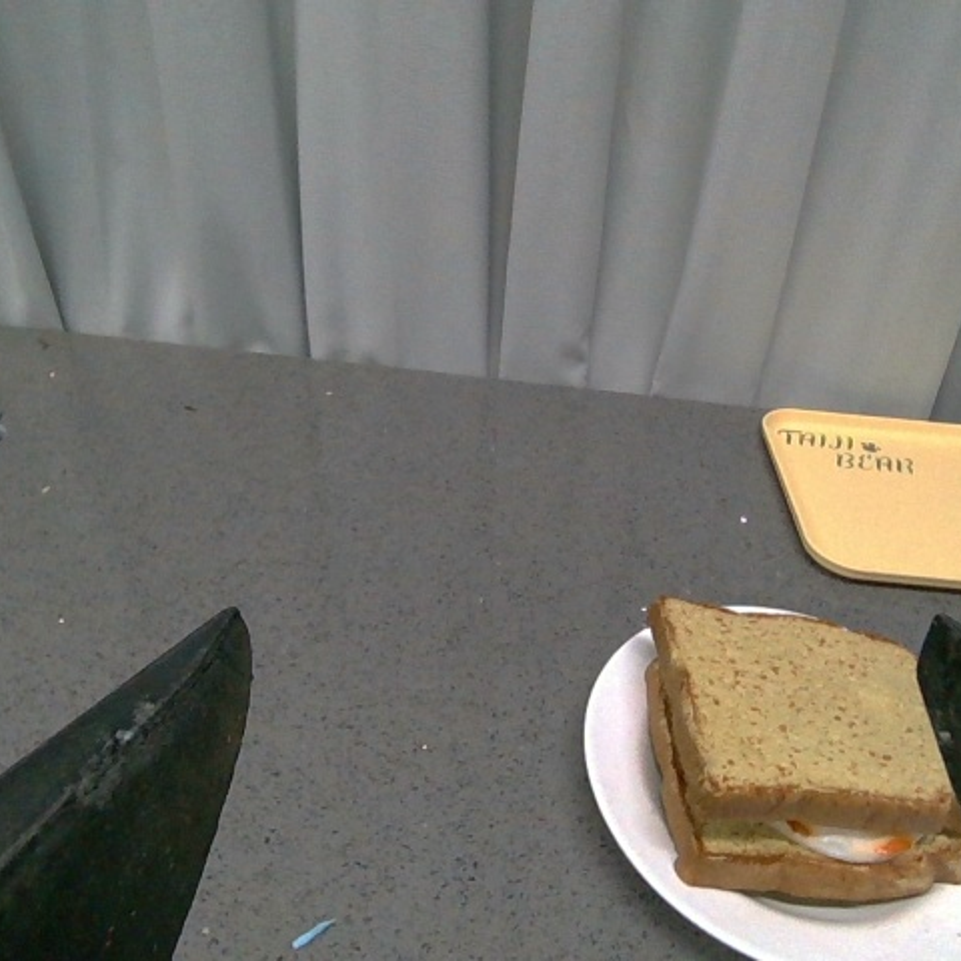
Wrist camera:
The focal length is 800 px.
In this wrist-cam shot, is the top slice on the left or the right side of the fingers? right
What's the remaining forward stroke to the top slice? about 6.6 in
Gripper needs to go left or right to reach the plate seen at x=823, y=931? right
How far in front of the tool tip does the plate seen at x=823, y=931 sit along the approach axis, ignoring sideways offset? about 4.1 in
